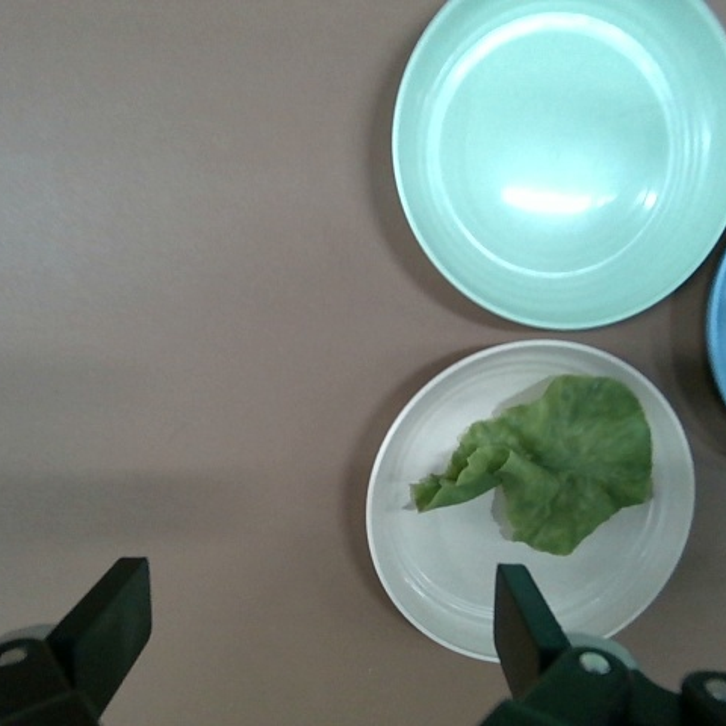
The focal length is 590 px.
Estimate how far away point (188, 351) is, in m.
0.340
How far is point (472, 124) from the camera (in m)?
0.327
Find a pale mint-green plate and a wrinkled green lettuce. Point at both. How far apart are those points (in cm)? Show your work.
Pale mint-green plate: at (572, 132), depth ≈ 33.3 cm
Wrinkled green lettuce: at (564, 454), depth ≈ 34.7 cm
Difference in the image plane ≈ 18.6 cm
Depth difference = 34.7 - 33.3 = 1.4 cm
Distance = √(difference in the image plane² + depth difference²) = √(18.6² + 1.4²) = 18.7 cm
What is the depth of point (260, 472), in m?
0.353
